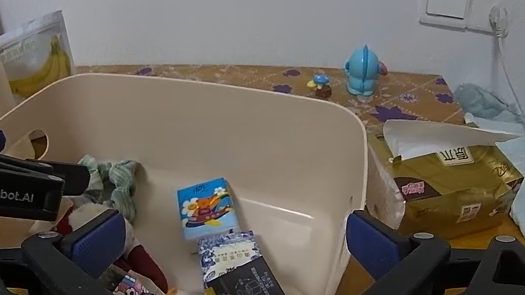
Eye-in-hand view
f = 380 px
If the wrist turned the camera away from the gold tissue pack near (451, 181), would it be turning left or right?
Left
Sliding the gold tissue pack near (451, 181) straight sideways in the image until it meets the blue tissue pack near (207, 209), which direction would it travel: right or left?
Left
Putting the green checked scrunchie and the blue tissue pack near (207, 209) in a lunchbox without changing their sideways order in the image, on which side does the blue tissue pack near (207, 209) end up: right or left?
Right
